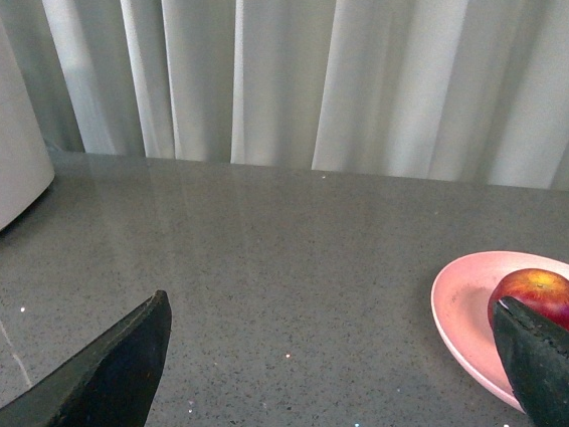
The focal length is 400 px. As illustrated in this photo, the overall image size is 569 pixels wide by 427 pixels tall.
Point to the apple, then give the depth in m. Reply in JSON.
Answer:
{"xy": [540, 296], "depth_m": 0.350}

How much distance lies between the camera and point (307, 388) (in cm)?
35.1

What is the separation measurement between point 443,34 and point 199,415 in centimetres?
58.7

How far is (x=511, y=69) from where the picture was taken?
618 millimetres

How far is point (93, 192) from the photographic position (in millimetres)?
678

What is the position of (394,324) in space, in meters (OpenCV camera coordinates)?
(0.116, 0.116, 0.417)

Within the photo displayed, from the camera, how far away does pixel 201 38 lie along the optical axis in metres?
0.656

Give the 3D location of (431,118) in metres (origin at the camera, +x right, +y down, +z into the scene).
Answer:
(0.240, -0.155, 0.650)

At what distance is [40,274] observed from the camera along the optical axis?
491 millimetres

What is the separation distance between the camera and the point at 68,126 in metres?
0.817

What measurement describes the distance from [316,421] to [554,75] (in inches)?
23.65

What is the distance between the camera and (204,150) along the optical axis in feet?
2.515

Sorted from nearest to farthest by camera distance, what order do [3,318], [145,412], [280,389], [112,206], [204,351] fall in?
1. [145,412]
2. [280,389]
3. [204,351]
4. [3,318]
5. [112,206]

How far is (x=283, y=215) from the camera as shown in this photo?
610 millimetres

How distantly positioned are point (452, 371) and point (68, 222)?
54.7cm

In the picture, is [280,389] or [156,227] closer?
[280,389]

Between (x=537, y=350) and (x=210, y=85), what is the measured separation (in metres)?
0.696

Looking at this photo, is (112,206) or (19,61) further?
(19,61)

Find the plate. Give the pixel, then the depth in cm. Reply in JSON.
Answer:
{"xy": [463, 319], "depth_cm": 41.5}
